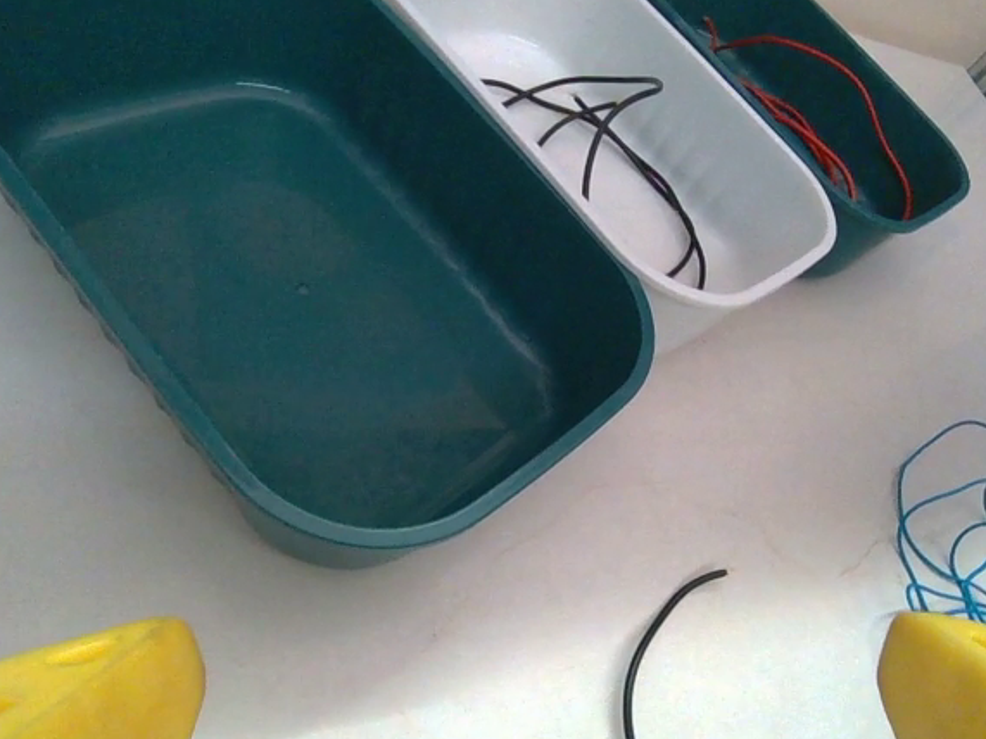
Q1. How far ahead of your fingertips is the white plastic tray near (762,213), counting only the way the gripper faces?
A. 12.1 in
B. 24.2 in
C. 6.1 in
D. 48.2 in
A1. A

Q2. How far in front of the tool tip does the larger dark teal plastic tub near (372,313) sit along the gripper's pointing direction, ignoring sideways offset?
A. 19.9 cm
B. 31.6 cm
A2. A

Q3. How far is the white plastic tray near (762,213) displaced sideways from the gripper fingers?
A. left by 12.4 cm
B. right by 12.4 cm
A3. B

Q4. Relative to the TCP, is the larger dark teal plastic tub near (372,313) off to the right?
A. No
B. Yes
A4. A

